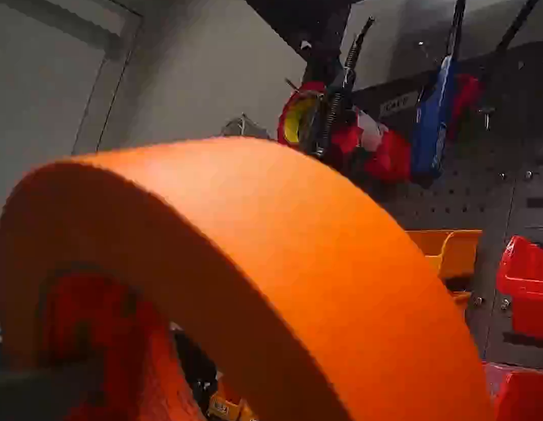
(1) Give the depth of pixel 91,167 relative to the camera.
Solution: about 90 millimetres
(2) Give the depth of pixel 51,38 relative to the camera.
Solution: about 2274 millimetres
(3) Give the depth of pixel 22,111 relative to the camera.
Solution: about 2201 millimetres
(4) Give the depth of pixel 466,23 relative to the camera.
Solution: about 851 millimetres
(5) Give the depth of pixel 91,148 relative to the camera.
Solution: about 2346 millimetres
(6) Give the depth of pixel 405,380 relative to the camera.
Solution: about 74 millimetres
